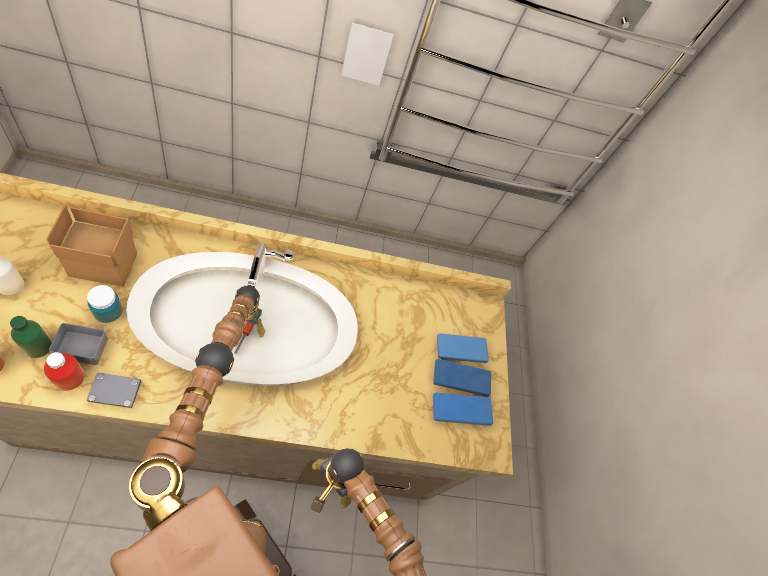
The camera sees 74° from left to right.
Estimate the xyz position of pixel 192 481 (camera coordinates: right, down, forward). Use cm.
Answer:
(-86.2, 87.1, 229.4)

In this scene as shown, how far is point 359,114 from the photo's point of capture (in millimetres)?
2510

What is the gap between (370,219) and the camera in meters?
3.191

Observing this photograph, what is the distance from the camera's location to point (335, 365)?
171.2cm

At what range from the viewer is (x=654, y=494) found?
1900mm

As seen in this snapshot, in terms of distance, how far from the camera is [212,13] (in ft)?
6.987

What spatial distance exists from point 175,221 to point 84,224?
0.966ft

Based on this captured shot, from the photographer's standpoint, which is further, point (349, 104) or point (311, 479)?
point (349, 104)

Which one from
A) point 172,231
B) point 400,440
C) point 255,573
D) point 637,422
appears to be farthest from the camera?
point 637,422

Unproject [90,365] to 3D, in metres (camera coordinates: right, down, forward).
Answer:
(-0.921, 0.243, 1.600)

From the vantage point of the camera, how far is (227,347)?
1327 millimetres

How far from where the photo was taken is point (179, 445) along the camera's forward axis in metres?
1.122

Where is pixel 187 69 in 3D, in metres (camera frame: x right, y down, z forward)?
(-0.913, -1.016, 2.370)

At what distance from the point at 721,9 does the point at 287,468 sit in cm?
243.6

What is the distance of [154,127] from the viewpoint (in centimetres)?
268.8

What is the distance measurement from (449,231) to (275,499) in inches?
72.48

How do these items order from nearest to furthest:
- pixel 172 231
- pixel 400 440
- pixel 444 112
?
pixel 400 440
pixel 172 231
pixel 444 112

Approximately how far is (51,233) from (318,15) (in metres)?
1.328

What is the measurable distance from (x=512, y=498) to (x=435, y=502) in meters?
0.419

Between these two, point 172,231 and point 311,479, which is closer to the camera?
point 172,231

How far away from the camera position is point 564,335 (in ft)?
8.969

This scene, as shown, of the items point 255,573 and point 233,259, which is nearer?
point 255,573

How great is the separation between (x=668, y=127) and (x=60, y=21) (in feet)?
8.825
